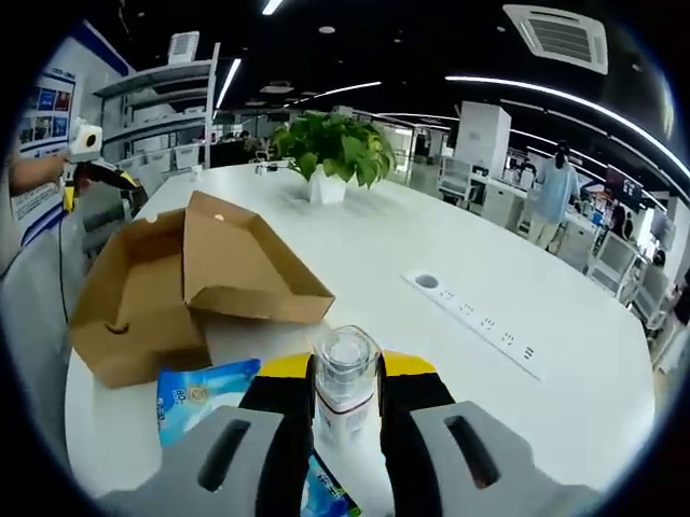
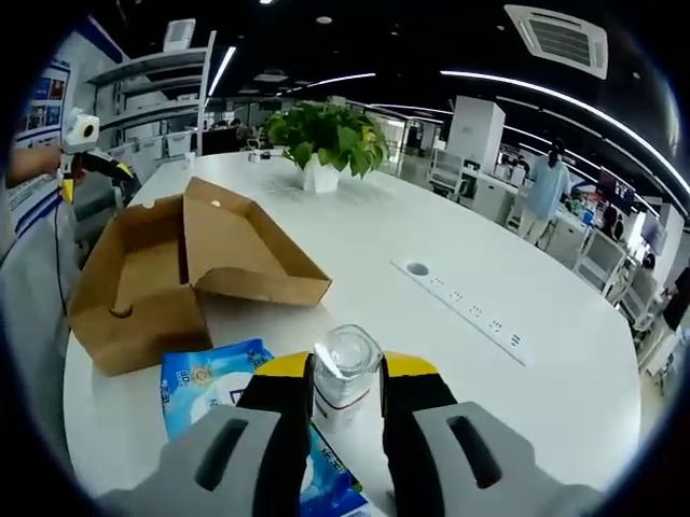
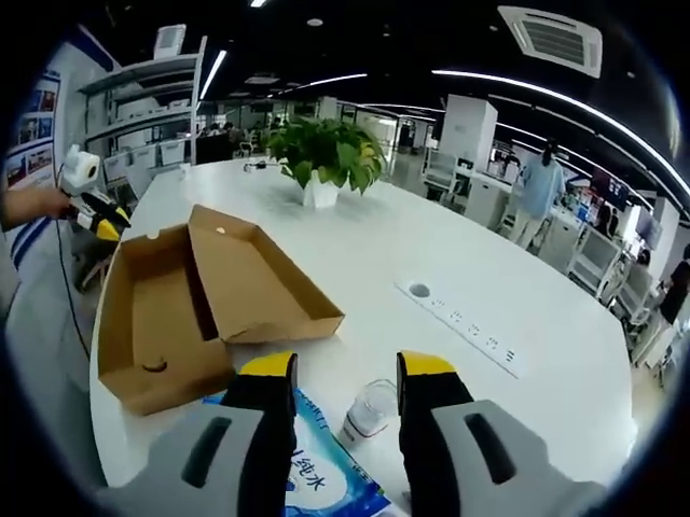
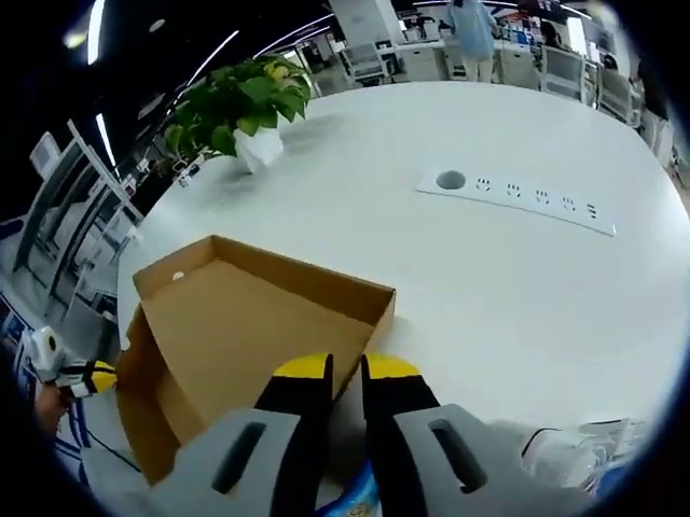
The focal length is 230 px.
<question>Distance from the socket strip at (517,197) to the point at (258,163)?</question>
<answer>53.8 centimetres</answer>
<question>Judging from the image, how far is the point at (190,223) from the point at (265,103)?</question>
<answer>37.8 centimetres</answer>
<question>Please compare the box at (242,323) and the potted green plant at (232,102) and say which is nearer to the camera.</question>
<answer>The box</answer>
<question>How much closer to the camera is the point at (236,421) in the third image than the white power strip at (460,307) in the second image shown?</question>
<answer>26.5 centimetres</answer>
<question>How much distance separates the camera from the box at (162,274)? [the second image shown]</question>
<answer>27.3 centimetres</answer>
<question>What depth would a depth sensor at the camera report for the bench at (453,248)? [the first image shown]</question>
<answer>50.1 centimetres</answer>
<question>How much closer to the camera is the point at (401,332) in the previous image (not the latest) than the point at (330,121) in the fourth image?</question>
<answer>24.0 centimetres</answer>
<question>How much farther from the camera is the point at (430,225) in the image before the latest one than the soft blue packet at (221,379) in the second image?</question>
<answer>55.9 centimetres</answer>
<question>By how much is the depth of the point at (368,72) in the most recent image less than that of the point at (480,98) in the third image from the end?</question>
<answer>136.7 centimetres</answer>
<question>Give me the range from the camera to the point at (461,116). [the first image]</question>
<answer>410.0 centimetres</answer>
